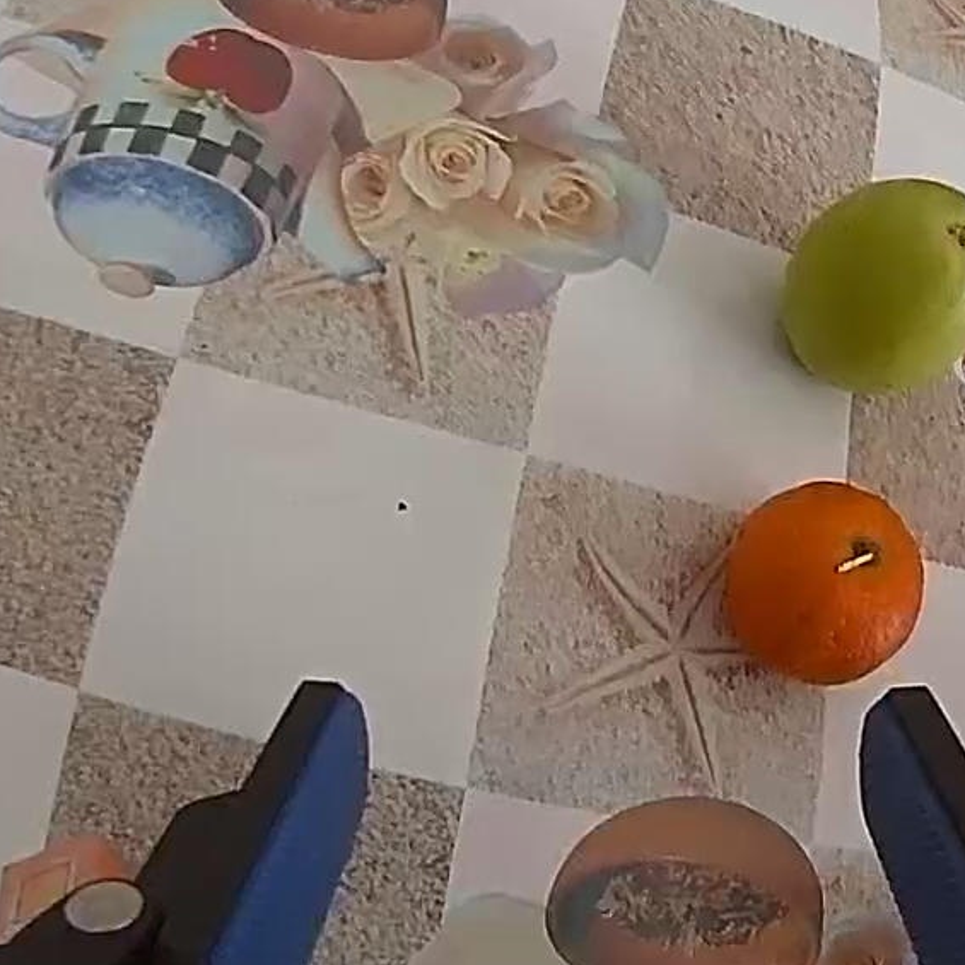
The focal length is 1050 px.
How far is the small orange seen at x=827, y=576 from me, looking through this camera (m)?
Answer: 0.173 m.
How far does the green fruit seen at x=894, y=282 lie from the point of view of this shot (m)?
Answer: 0.182 m.
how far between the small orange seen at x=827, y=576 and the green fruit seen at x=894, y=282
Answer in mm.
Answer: 54 mm.
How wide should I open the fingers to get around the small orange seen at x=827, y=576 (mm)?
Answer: 35 mm.
